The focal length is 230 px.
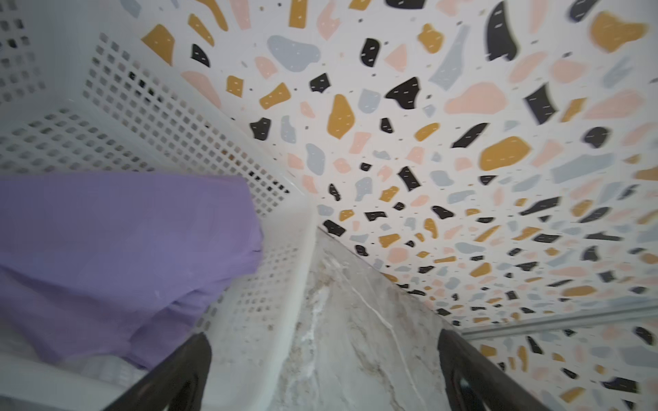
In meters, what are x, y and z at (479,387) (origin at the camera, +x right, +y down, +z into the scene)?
(0.046, 0.048, 0.068)

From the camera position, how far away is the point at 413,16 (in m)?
0.246

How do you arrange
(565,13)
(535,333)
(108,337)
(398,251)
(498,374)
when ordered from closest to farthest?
(498,374)
(108,337)
(565,13)
(398,251)
(535,333)

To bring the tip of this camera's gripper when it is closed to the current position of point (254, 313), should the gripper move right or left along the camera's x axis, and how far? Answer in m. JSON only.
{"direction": "left", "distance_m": 0.078}

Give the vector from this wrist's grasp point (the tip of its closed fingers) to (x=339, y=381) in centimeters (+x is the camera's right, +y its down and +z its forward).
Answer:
(2.5, 20.1, 27.9)

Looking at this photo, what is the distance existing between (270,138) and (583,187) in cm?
51.6

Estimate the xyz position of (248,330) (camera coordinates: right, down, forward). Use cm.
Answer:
(-8.1, 11.6, 24.7)

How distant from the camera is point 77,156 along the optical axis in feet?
0.814

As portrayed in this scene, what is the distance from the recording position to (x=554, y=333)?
662 mm

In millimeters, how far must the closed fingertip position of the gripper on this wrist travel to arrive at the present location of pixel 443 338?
47

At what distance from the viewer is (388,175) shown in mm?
403

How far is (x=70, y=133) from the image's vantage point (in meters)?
0.254

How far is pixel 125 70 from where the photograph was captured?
23.9cm

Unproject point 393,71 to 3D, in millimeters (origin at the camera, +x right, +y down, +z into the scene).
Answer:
(85, -165, 285)

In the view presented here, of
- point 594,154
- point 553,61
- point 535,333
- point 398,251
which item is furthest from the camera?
point 535,333

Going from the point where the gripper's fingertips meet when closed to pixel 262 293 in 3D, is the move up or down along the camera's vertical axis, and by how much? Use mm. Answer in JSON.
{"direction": "down", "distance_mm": 37}

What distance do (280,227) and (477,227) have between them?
40.7 cm

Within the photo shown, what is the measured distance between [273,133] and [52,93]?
0.238 metres

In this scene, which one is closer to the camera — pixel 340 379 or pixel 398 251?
pixel 340 379

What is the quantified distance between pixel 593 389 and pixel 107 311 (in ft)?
3.240

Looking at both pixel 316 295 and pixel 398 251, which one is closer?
pixel 316 295

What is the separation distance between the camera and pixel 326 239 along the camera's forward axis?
0.487 m

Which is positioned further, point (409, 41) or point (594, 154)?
point (594, 154)

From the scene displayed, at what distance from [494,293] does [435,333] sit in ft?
0.640

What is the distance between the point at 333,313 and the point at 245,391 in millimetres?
241

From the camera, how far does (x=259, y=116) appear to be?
0.343 m

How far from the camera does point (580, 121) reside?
306 millimetres
